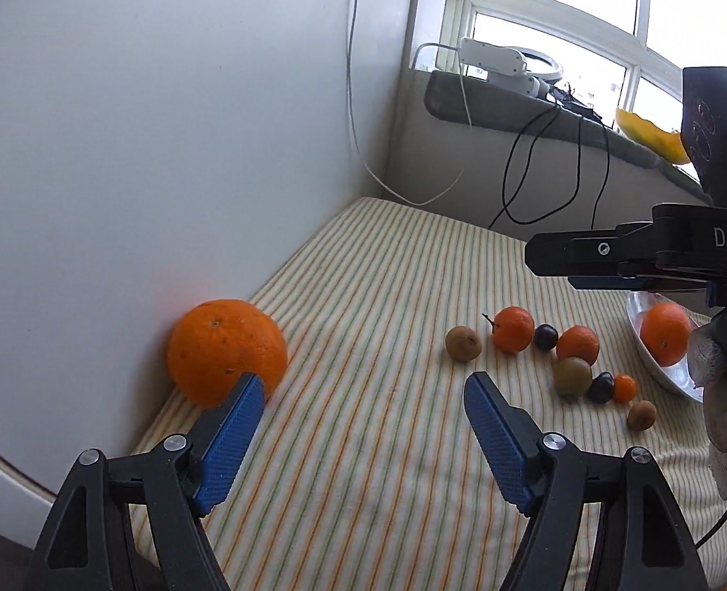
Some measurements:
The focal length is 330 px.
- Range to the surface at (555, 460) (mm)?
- Roughly 61mm from the viewpoint.
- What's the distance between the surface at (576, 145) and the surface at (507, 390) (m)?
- Roughly 0.427m.
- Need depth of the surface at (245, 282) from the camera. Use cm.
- It's roughly 24.9cm from the lens.
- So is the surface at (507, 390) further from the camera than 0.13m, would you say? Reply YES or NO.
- YES
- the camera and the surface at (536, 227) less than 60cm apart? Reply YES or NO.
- YES
